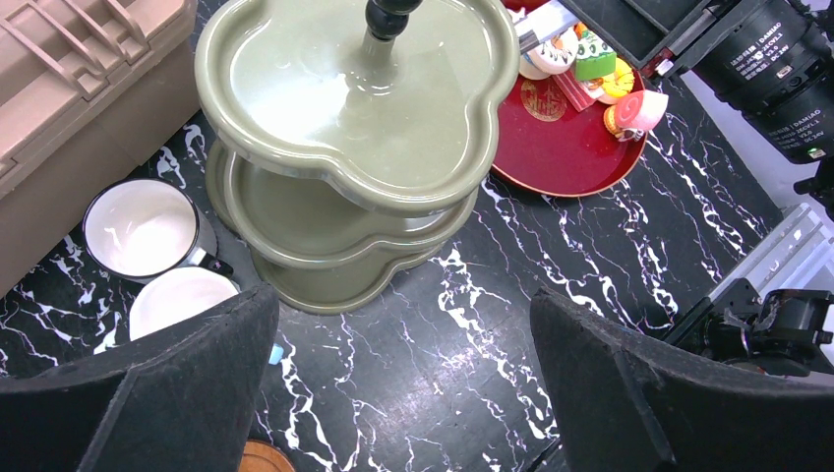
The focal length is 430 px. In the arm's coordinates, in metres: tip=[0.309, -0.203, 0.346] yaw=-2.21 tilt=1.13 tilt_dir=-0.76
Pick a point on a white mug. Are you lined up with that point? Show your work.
White mug: pixel (189, 289)
Where the gripper would land if lowered straight down: (330, 327)
Gap right in the picture ≈ -0.121 m
Gap up in the picture ≈ 0.022 m
Picture right, in the arm's axes = (cos(yaw), sin(yaw)) = (cos(-2.21), sin(-2.21)) = (-0.597, -0.803)
Picture up, in the arm's axes = (-sin(yaw), cos(yaw)) = (0.803, -0.597)
Move = gap right × picture right + gap up × picture up = -0.121 × (-0.597, -0.803) + 0.022 × (0.803, -0.597) = (0.090, 0.084) m
Goal = tip + move = (0.309, -0.203) + (0.090, 0.084) = (0.399, -0.119) m
Length of the move = √(0.090² + 0.084²) = 0.123 m
Lined up (within 0.02 m)? 0.123 ≥ 0.02, so no
